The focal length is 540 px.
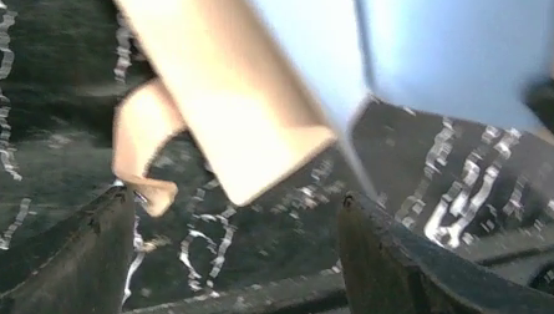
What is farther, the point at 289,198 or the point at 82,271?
the point at 289,198

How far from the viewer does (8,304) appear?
70 millimetres

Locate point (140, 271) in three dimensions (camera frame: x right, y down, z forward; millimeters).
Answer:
(-56, 46, 216)

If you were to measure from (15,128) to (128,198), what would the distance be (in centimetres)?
5.0

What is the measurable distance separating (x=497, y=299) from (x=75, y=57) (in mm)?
128

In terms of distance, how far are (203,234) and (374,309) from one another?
12.9 centimetres

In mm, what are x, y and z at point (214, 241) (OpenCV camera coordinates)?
(-27, 36, 230)

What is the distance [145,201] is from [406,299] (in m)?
0.13

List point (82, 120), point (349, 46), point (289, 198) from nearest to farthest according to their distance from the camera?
point (82, 120) < point (349, 46) < point (289, 198)

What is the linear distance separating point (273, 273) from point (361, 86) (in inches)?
4.24

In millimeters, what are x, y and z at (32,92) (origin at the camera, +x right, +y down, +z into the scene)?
(-72, -19, 153)

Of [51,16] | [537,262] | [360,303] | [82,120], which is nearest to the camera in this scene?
[360,303]

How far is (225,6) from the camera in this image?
164 mm

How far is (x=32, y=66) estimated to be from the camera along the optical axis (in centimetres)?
14.9

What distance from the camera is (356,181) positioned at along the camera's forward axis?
0.854ft

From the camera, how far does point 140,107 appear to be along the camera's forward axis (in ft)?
0.57

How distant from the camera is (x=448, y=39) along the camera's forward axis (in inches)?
6.90

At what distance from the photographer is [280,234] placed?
252mm

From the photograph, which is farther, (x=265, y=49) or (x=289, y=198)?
(x=289, y=198)

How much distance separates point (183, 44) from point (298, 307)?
0.19 metres

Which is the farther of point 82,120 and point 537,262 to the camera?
point 537,262

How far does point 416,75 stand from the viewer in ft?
0.64

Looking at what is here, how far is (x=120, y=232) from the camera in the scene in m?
0.13
